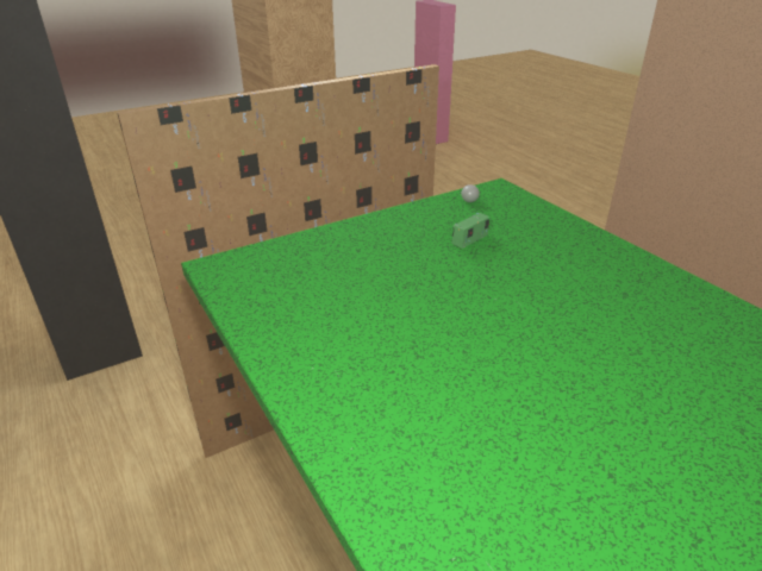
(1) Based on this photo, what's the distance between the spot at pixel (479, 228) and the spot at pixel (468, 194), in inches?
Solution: 6.5
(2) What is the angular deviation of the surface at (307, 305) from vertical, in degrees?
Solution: 90
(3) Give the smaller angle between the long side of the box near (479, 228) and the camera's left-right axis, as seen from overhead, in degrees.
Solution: 43
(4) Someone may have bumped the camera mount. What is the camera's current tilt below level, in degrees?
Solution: 33
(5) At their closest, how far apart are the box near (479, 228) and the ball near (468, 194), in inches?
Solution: 4.8
